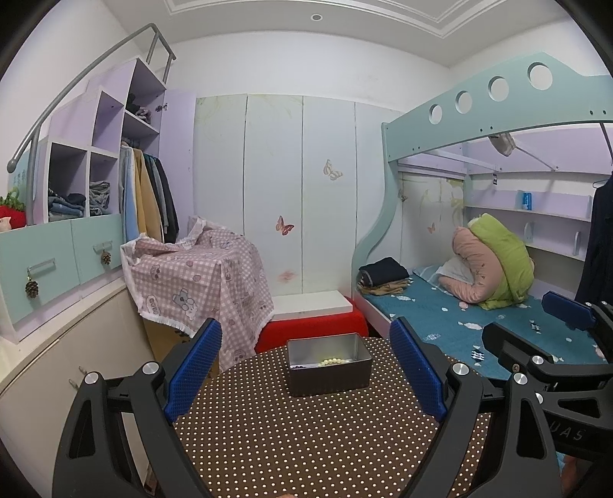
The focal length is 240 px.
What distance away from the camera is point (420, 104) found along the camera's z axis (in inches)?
63.88

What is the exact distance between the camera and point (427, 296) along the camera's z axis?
145.1 cm

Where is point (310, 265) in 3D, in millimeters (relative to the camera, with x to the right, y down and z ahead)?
(29, 61, 1720)

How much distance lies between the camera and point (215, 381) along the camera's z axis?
39.4 cm

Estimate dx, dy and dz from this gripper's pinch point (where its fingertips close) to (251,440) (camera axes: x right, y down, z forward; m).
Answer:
(-0.081, 0.236, 0.134)

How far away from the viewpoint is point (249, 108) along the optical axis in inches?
55.19

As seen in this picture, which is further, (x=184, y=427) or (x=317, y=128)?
(x=317, y=128)

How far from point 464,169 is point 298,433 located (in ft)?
7.76

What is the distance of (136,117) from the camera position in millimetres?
876

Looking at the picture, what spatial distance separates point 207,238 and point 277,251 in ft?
1.64

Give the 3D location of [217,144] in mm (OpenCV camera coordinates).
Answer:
(-613, -764, 1412)

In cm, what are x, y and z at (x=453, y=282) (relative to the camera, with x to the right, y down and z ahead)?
(102.6, 17.7, 143.0)

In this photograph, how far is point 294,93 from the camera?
143.9 cm

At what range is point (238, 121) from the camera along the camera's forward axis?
140.6 centimetres

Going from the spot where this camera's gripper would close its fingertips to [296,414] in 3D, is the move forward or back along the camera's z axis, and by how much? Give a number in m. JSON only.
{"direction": "forward", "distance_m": 0.193}

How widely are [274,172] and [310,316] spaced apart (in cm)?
97.9

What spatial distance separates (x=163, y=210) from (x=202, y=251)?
0.43 m

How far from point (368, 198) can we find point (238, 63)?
4.843 ft

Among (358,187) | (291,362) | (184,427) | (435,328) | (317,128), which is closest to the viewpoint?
(184,427)

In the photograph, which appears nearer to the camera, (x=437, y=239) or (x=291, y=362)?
(x=291, y=362)

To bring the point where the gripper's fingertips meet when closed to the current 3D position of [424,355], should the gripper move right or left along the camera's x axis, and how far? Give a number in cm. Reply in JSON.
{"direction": "right", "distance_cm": 4.8}

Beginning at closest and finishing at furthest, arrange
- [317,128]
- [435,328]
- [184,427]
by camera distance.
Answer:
[184,427] < [435,328] < [317,128]

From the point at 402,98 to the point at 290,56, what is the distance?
0.99 metres

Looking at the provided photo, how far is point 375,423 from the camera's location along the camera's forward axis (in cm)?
29.1

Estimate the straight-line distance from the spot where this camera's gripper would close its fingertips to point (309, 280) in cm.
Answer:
161.5

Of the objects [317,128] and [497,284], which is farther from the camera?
[317,128]

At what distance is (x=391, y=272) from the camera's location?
1560 millimetres
